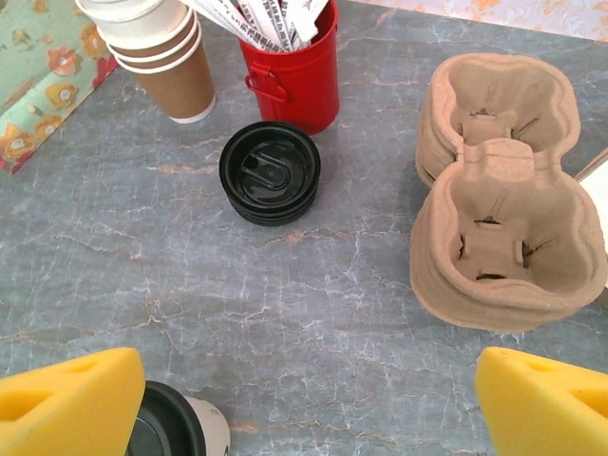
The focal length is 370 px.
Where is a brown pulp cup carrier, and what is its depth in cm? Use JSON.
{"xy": [507, 256], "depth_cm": 26.9}
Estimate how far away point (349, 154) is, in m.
0.396
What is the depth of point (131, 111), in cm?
44.5
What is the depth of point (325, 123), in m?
0.406
